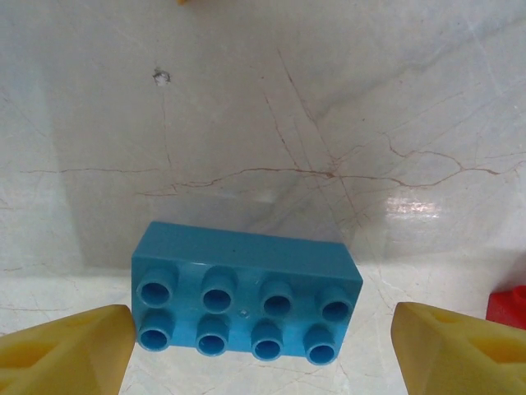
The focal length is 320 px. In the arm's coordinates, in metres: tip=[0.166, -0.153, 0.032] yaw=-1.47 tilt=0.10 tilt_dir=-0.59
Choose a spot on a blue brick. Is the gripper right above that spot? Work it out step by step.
Blue brick: pixel (246, 300)
Where the gripper would land: (260, 320)
Gap right in the picture ≈ -0.004 m
Gap up in the picture ≈ 0.007 m
Picture right, in the arm's axes = (cos(yaw), sin(yaw)) = (cos(-1.47), sin(-1.47)) = (0.101, -0.995)
Picture up, in the arm's axes = (-sin(yaw), cos(yaw)) = (0.995, 0.101)
Move = gap right × picture right + gap up × picture up = -0.004 × (0.101, -0.995) + 0.007 × (0.995, 0.101) = (0.007, 0.005) m
Goal = tip + move = (0.166, -0.153) + (0.007, 0.005) = (0.173, -0.148) m
Distance to move = √(0.007² + 0.005²) = 0.009 m
Lined up (within 0.02 m)? 0.009 < 0.02, so yes
